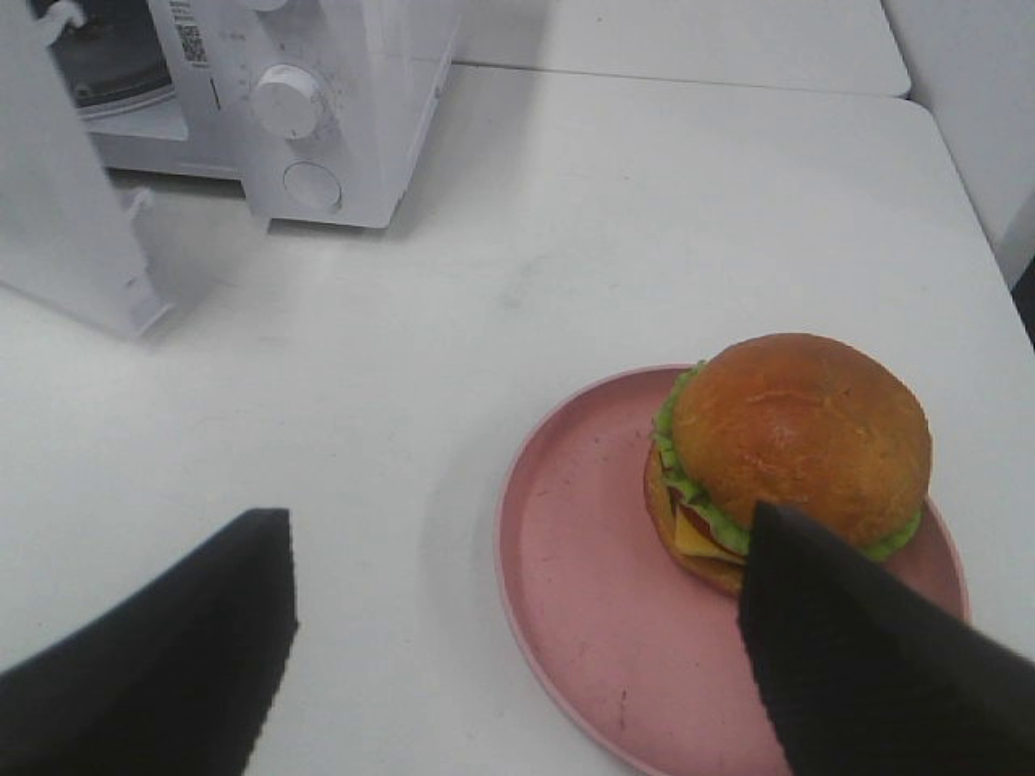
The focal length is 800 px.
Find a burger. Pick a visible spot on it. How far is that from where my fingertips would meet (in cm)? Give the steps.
Where the fingertips would meet: at (518, 566), depth ~ 12.0 cm
Burger: at (793, 419), depth ~ 31.9 cm
Ahead = object depth - fingertip depth = 31.9 - 12.0 = 19.9 cm
Right of the fingertips ~ 10.8 cm
Down from the fingertips ~ -0.6 cm
Straight-line distance = sqrt(ahead**2 + right**2 + down**2) = sqrt(19.9**2 + 10.8**2 + (-0.6)**2) = 22.6 cm
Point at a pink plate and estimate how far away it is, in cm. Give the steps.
Pixel: (631, 642)
Opposite edges: (511, 626), (693, 577)
Span in the image = sqrt((693 - 511)**2 + (626 - 577)**2) = 188 px
Actual span ~ 9.1 cm
Distance from the camera = focal length * actual span / span in the image = 800 * 9.1 / 188 = 38.7 cm
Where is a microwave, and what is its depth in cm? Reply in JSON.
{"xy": [303, 101], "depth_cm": 44.5}
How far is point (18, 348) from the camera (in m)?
0.475
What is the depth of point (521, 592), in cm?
37.3
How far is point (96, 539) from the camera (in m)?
0.394
